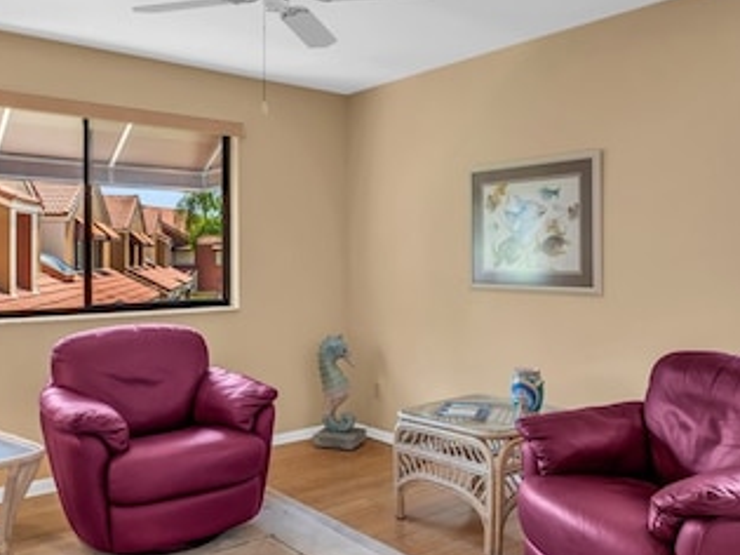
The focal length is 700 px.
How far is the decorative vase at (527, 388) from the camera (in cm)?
344.5
